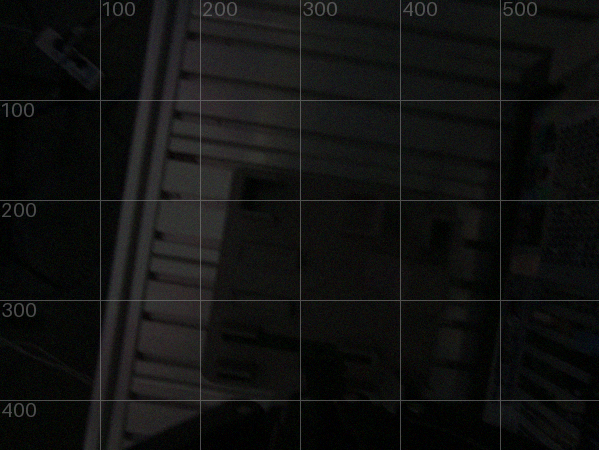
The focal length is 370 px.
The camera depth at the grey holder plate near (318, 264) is 35.4 cm.
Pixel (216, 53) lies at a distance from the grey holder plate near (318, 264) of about 22.8 cm.
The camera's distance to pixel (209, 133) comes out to 36.3 cm.
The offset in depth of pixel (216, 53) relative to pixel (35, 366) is -84.7 cm.
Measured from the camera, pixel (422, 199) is 35.5 cm away.
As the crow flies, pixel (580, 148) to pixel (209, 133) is 31.5 cm.
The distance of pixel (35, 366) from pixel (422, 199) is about 139.1 cm.
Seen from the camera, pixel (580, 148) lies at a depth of 28.1 cm.
